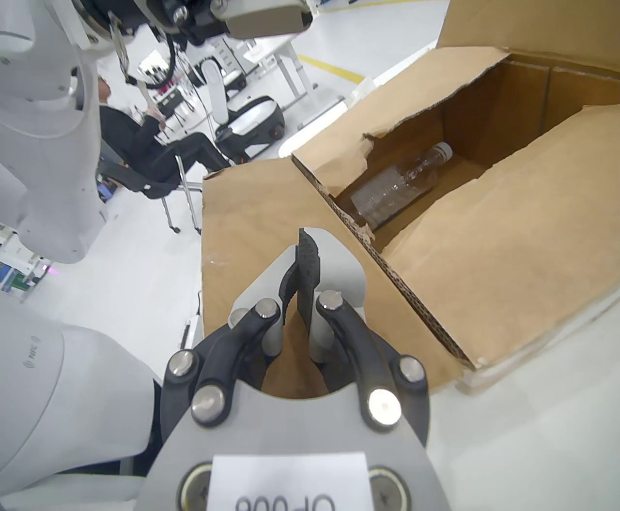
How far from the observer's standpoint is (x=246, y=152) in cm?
223.3

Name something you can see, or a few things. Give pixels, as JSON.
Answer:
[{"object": "clear plastic bottle", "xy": [395, 191]}]

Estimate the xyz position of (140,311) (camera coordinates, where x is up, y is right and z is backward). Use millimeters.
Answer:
(-469, -1183, -1697)

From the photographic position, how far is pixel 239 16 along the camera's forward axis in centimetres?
12.1

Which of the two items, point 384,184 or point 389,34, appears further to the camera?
point 389,34

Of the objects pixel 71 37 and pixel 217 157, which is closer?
pixel 71 37

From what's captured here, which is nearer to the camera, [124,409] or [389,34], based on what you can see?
[124,409]

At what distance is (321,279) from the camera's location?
0.094 metres

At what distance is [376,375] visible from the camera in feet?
0.210

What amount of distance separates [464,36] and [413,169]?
16.7 cm

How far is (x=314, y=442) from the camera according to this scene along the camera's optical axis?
52 mm

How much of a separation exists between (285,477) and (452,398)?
250mm

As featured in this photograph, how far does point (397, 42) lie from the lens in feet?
6.844

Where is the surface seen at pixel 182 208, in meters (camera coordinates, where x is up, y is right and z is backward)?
(0.411, -1.228, -2.409)

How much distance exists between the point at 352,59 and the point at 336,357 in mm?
3157

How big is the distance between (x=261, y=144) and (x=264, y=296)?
2.335 m

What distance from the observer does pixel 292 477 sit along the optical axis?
1.84 inches

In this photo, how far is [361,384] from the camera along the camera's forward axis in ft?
0.206
